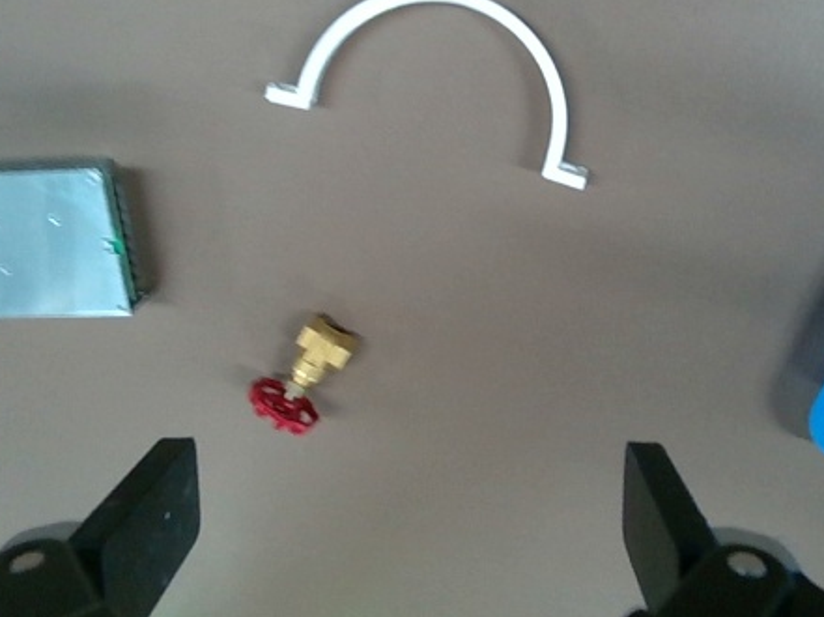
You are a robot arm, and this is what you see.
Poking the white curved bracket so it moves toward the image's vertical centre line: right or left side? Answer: left
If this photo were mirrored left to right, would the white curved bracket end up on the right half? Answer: yes
